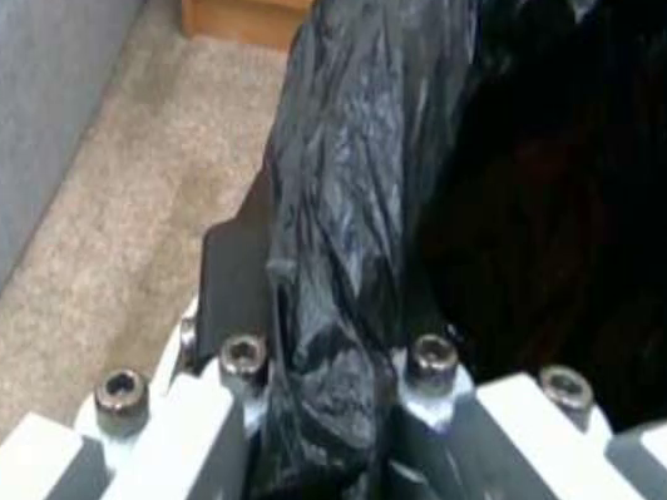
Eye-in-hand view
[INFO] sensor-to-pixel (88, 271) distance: 562 millimeters
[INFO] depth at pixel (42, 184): 573 millimeters
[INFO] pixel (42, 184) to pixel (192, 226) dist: 153 millimeters
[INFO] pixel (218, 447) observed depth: 82 millimeters
